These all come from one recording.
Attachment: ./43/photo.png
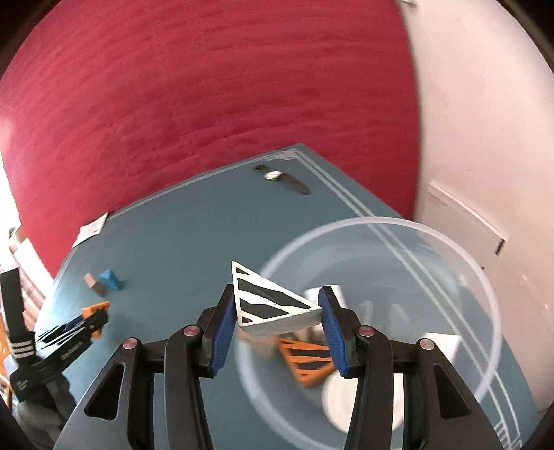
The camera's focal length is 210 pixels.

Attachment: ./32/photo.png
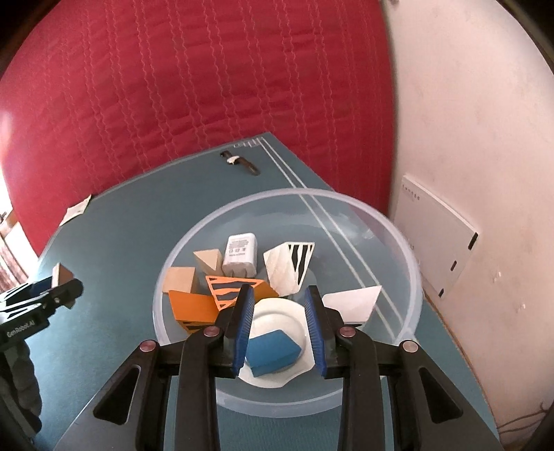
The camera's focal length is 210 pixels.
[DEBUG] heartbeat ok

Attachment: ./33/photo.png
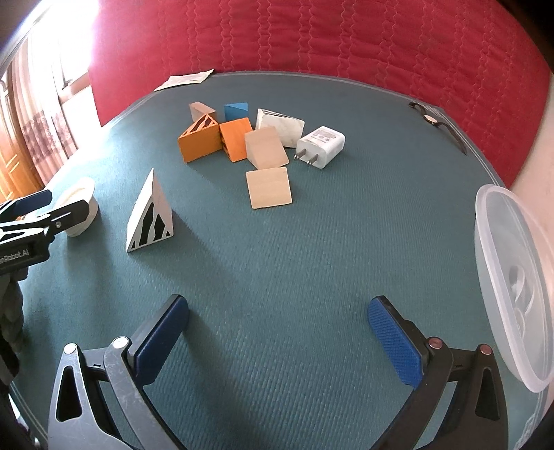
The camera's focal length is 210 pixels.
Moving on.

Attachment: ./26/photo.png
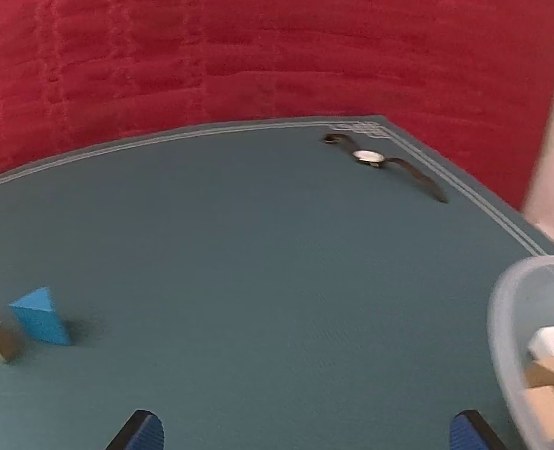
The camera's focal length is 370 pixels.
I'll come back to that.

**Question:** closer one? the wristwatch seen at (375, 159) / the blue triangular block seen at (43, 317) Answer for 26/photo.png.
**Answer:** The blue triangular block

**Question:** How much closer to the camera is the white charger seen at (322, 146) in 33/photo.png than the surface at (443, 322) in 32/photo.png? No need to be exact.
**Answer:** 45 cm

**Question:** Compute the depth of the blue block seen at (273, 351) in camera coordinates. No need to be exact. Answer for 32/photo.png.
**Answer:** Approx. 12 cm

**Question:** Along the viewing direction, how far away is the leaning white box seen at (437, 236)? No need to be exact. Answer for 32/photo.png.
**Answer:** Approx. 62 cm

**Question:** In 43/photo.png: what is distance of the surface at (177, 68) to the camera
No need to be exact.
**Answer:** Approx. 37 cm

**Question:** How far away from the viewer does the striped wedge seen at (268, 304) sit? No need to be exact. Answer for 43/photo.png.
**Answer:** Approx. 10 cm

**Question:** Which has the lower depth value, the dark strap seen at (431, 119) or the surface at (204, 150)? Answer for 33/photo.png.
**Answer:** The surface at (204, 150)

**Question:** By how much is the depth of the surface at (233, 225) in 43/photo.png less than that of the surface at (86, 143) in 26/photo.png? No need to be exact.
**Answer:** 14 cm

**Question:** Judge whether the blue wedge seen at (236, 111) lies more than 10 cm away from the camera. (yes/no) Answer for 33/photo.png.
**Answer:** Yes

